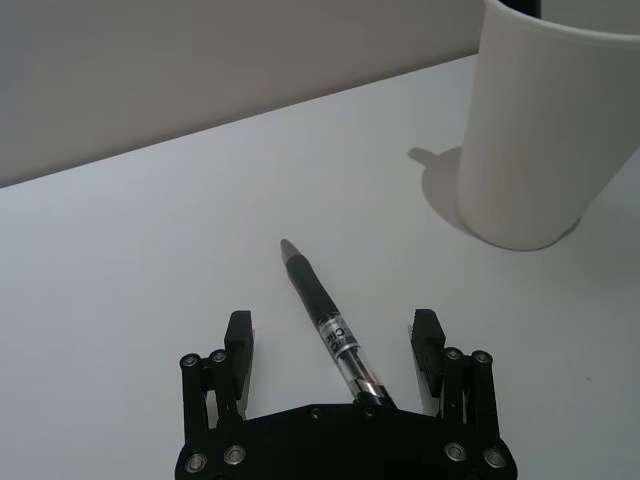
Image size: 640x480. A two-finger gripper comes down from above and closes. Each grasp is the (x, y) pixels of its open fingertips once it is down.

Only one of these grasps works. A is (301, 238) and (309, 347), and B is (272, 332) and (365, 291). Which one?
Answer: B

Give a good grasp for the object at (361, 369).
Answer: [[287, 327], [353, 298]]

